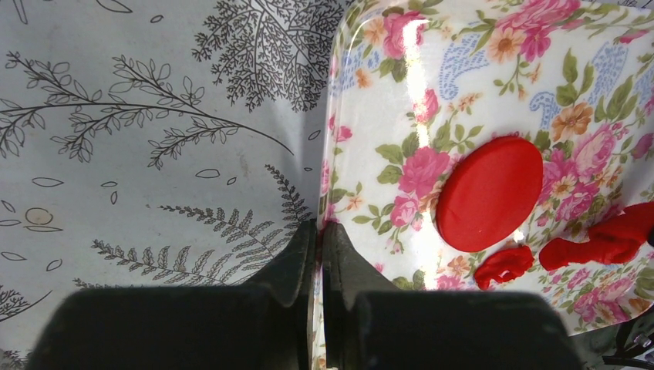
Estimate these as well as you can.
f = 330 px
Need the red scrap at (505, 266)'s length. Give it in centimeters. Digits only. 4
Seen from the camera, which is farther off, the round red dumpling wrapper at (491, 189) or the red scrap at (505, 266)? red scrap
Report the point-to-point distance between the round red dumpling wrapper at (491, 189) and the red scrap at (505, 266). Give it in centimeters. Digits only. 6
